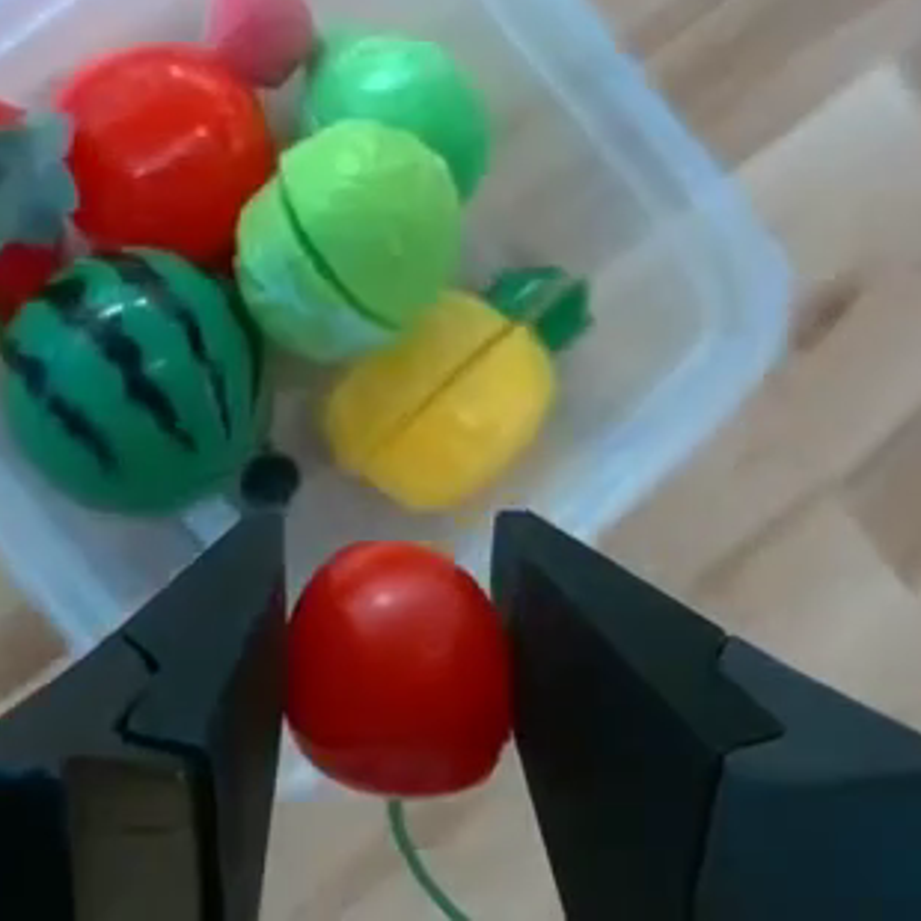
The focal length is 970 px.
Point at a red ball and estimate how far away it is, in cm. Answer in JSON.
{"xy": [167, 147], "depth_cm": 21.8}
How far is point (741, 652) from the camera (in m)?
0.072
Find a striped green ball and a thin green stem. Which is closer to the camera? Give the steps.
Striped green ball: at (129, 381), depth ≈ 19.4 cm
Thin green stem: at (408, 848), depth ≈ 25.6 cm
Comparison: 19.4 < 25.6
Closer: striped green ball
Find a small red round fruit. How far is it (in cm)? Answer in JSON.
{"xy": [399, 661], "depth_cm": 9.3}
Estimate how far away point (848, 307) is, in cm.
29.1
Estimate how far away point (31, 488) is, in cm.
21.7
